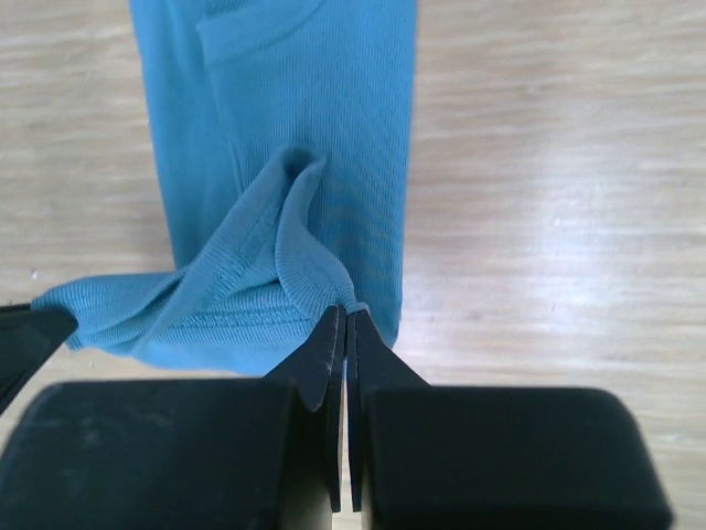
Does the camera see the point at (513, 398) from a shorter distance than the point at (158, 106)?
yes
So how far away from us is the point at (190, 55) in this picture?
241 mm
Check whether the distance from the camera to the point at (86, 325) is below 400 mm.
yes
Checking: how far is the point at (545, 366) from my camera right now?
255 mm
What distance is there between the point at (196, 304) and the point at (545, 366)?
200 mm
